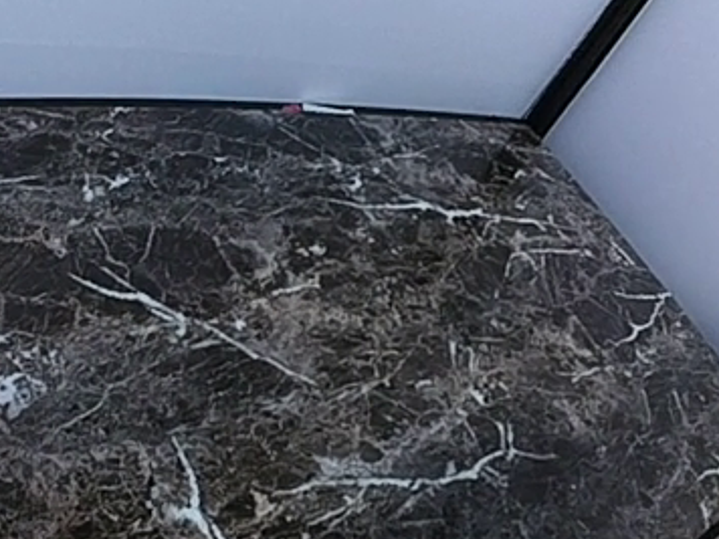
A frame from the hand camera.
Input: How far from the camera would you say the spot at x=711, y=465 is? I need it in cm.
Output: Approximately 58.0 cm.
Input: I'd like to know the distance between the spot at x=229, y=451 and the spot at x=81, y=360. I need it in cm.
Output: That's roughly 9.9 cm.
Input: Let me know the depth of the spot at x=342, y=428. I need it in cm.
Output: 43.0 cm or so.
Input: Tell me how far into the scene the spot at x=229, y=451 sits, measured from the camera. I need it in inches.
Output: Looks like 15.0 in.
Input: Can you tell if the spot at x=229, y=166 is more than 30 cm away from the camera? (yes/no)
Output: Yes.
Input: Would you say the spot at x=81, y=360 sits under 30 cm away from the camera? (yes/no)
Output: No.
